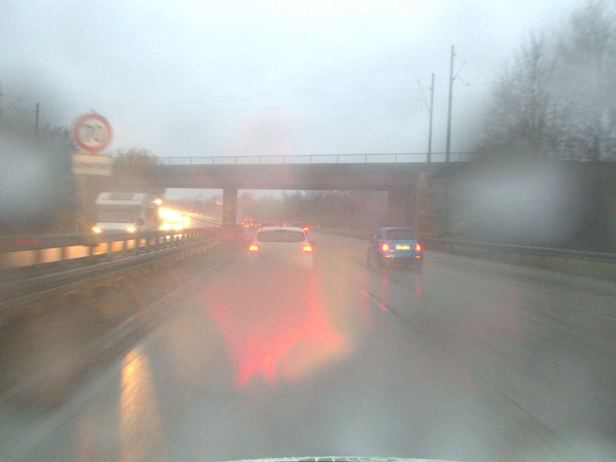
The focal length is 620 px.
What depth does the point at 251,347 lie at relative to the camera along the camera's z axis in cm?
1437

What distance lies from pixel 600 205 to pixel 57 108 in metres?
23.7

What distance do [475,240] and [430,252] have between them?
20639 mm

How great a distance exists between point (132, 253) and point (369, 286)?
426 inches

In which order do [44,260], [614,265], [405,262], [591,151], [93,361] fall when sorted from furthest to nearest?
[591,151]
[614,265]
[405,262]
[44,260]
[93,361]

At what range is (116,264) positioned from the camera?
479 inches

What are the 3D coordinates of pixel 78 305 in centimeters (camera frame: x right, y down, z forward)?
(-382, 118, 1042)

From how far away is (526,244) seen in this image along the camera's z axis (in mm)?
33203

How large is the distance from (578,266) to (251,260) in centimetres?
1389

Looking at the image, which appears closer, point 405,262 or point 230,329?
point 230,329

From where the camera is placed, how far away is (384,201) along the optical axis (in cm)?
2131

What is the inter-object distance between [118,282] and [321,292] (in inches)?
184

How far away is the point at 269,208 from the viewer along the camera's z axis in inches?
573

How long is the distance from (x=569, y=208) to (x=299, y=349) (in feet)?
68.0

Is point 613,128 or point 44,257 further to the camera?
point 613,128

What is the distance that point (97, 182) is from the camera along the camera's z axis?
39.7 feet

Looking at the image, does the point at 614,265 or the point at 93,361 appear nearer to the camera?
the point at 93,361

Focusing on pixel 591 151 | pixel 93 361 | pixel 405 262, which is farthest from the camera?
pixel 591 151

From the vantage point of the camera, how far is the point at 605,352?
25.5ft

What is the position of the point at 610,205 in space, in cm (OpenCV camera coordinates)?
(1330, -107, 2721)

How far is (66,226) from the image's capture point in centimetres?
1190

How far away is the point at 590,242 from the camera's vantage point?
27.8 m

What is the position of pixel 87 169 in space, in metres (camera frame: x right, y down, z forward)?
(-4.23, -1.13, 11.98)
